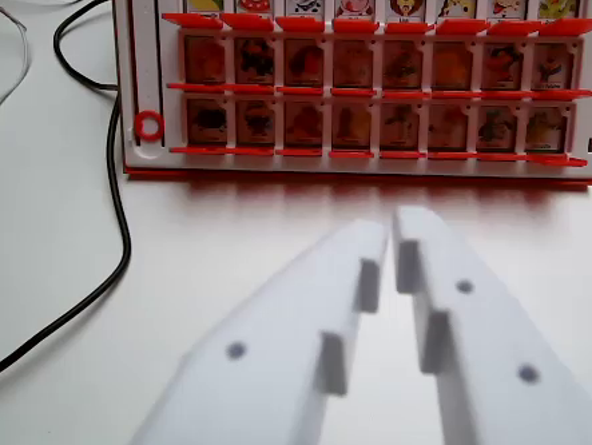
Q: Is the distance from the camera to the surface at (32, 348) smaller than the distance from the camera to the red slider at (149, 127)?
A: Yep.
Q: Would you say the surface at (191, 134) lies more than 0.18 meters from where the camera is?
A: Yep.
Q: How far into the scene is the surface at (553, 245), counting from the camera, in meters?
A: 0.273 meters.
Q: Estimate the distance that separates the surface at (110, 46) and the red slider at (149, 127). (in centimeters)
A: 13.7 centimeters.
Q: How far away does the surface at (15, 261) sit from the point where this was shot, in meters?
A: 0.294 meters.
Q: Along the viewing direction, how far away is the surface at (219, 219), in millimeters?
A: 299 millimeters.
